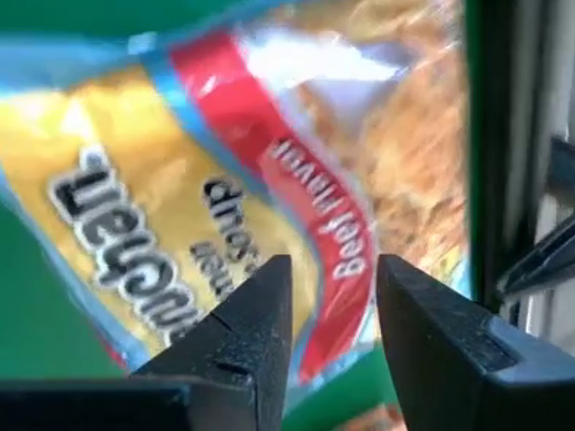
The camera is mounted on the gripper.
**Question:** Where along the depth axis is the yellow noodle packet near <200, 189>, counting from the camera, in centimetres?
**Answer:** 10.6

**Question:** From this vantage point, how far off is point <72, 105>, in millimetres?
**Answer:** 92

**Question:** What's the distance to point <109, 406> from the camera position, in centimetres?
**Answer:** 3.4

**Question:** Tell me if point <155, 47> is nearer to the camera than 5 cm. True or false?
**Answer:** False

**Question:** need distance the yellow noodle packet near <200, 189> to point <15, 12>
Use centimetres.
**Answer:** 5.4

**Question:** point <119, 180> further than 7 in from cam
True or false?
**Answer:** False

